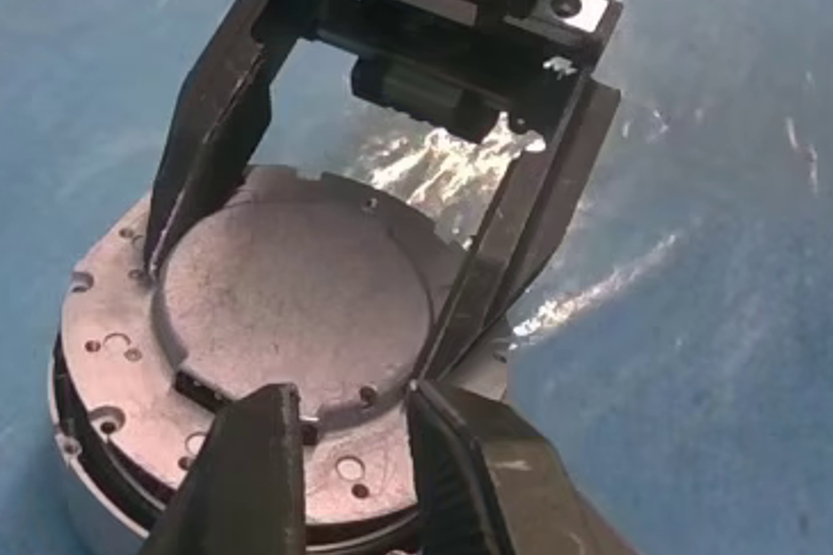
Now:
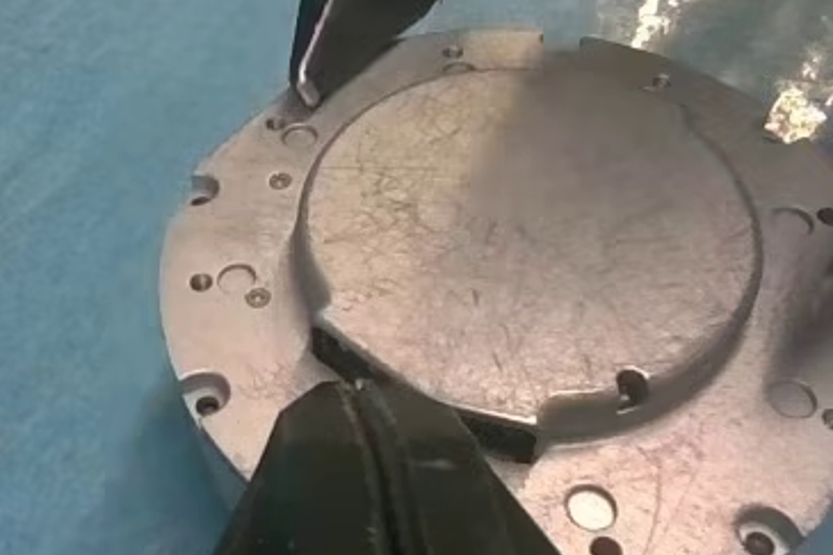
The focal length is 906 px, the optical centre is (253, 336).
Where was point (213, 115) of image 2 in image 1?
[1, 224]
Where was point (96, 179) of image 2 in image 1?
out of view
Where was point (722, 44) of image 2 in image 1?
hidden
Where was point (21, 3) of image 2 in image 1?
out of view
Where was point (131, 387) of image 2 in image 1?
out of view
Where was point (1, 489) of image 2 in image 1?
out of view
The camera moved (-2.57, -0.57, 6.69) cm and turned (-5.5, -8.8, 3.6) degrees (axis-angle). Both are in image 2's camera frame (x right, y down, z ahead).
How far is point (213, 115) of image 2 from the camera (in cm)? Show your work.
In image 1: (1, 224)
Lens distortion: small
Corrected for the turn = (1, 224) rotated by (5.5, 8.8, -3.6) degrees = (134, 151)
Disparity in x = 134 - 213 = -79 px
Pixels from centre = 134 - 253 = -119 px
Depth = (focal length * move right - pixels from centre * move ahead) / disparity = (906 * (-2.57) - (-119) * 6.69) / (-79) = (-2328.42 - (-796.11)) / (-79) = -1532.31 / (-79) = 19.4 cm
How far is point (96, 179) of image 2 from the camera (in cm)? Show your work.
In image 1: out of view, so can't triangulate
Depth by eye ≈ 18.3 cm
